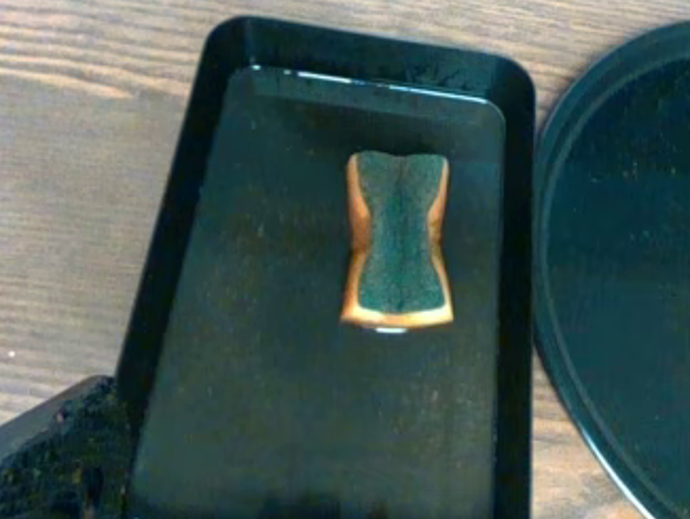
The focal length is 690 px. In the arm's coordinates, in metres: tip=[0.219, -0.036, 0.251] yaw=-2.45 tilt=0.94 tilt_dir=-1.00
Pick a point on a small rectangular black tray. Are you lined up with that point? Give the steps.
Small rectangular black tray: at (333, 435)
Going straight down, the gripper lands at: (329, 489)
Offset right in the picture ≈ 0.000 m
Offset up in the picture ≈ 0.025 m
Picture right, in the arm's axes = (cos(yaw), sin(yaw)) = (cos(-2.45), sin(-2.45)) = (-0.770, -0.638)
Picture up, in the arm's axes = (-sin(yaw), cos(yaw)) = (0.638, -0.770)
Move = offset right * picture right + offset up * picture up = 0.000 * (-0.770, -0.638) + 0.025 * (0.638, -0.770) = (0.016, -0.019) m
Target = tip + move = (0.219, -0.036) + (0.016, -0.019) = (0.235, -0.055) m
Length of the move = sqrt(0.016^2 + (-0.019)^2) = 0.025 m
Lined up (within 0.02 m)? 0.025 >= 0.02, so no
